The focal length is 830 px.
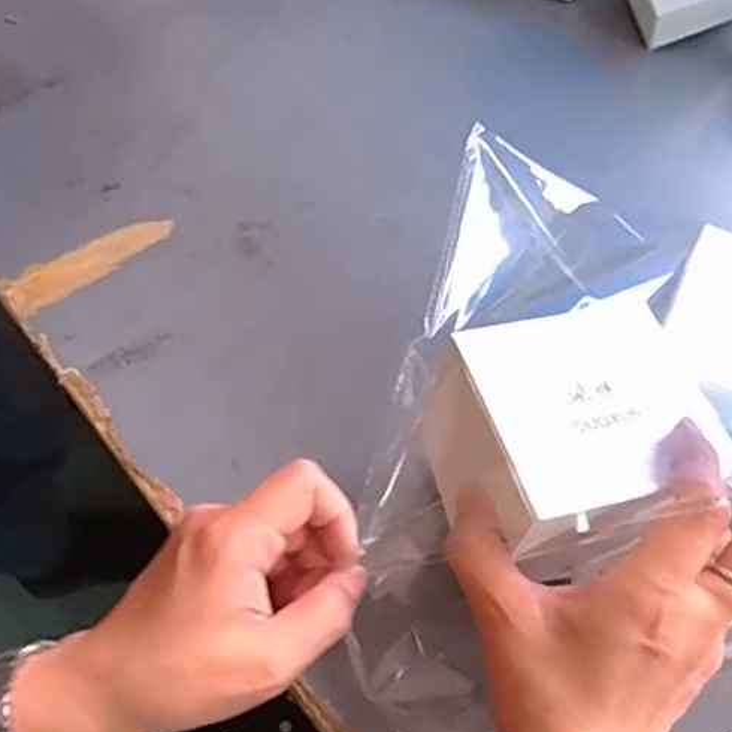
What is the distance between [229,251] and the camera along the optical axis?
1.590 feet

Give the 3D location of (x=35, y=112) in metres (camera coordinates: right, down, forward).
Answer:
(-0.204, -0.154, 0.525)

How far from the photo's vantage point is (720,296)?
1.289 feet

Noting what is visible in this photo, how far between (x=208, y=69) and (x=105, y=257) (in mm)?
161

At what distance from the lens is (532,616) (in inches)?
11.79

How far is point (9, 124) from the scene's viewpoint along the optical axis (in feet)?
1.708

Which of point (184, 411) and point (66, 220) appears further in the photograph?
point (66, 220)

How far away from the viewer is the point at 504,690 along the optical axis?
11.50 inches

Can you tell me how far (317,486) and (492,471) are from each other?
66 mm

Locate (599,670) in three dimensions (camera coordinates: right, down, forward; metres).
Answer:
(0.081, 0.105, 0.282)

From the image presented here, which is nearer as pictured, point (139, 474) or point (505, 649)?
point (505, 649)

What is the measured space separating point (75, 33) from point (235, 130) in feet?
0.436

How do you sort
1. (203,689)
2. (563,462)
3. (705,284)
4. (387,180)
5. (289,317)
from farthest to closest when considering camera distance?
(387,180) → (289,317) → (705,284) → (563,462) → (203,689)

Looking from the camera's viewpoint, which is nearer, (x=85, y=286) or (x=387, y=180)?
(x=85, y=286)

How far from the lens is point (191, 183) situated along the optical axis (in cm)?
51.0

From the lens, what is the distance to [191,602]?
280 mm

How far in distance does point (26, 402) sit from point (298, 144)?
299mm

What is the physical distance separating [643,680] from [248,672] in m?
0.137

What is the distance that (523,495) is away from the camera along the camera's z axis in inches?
11.84

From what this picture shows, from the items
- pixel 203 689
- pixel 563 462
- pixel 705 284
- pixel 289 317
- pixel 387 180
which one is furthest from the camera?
pixel 387 180

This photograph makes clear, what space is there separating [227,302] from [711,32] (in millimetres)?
397

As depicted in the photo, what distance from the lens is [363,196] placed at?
0.516 m

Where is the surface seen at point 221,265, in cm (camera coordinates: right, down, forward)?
(-8.2, -5.6, 47.9)
